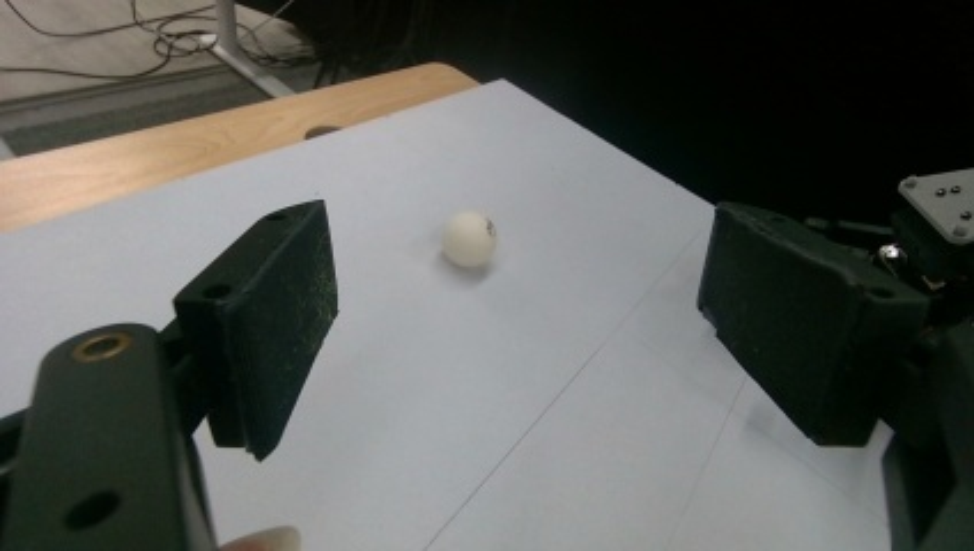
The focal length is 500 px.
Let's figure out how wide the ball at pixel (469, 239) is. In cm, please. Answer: Approx. 3.7 cm
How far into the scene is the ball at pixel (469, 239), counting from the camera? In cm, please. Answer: Approx. 34.3 cm
